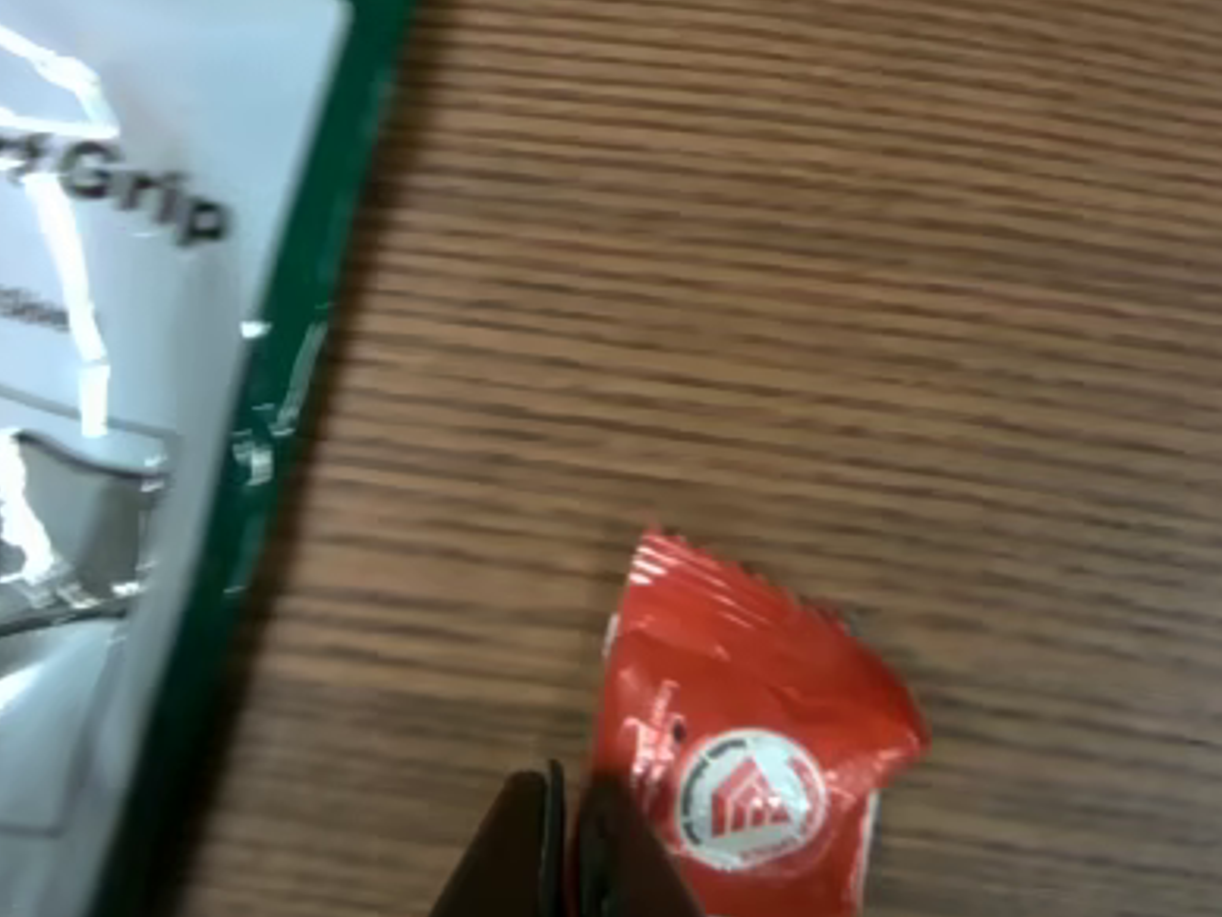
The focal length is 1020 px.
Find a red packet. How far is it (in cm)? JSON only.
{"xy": [757, 729], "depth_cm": 9.6}
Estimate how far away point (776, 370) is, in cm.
11.1
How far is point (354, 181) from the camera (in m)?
0.11
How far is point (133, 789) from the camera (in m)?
0.10
